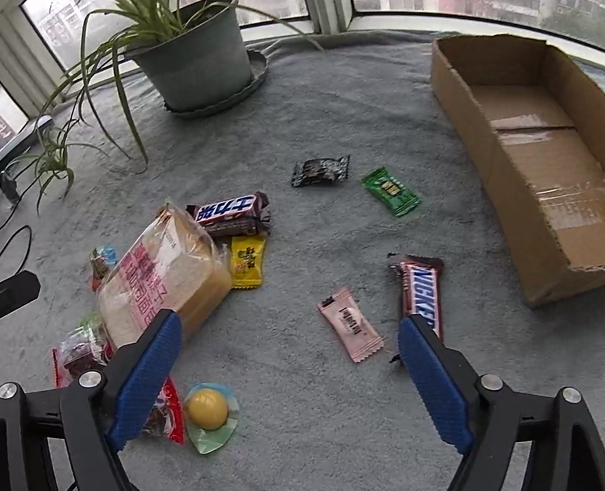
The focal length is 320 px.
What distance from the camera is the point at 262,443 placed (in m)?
0.18

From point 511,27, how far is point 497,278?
41.0 cm

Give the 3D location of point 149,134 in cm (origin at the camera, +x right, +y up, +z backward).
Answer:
(-20.4, 14.8, -37.2)

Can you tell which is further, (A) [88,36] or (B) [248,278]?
(A) [88,36]

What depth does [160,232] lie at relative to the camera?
8.53 inches

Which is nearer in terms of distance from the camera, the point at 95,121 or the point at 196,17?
the point at 196,17

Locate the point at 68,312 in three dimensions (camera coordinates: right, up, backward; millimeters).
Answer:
(-241, -74, -259)

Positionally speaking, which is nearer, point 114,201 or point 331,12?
point 114,201

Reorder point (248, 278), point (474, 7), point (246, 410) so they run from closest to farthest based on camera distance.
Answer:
1. point (246, 410)
2. point (248, 278)
3. point (474, 7)

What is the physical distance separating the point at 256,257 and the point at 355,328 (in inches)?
3.62

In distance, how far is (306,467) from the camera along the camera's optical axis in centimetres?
16.4

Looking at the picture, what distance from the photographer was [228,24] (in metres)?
0.28

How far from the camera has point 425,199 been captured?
237 mm

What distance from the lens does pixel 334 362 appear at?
0.639 ft

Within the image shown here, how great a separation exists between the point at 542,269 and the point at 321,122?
9.55 inches

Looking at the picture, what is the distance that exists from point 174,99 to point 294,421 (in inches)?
14.33

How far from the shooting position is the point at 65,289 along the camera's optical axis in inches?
10.83

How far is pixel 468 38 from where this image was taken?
0.24 meters

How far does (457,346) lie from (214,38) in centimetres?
36.0

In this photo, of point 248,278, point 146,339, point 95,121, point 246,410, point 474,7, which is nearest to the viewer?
point 146,339

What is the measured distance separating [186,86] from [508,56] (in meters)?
0.37

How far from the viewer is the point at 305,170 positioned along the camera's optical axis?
0.887 ft

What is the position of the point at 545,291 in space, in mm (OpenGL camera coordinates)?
(151, -30, -153)
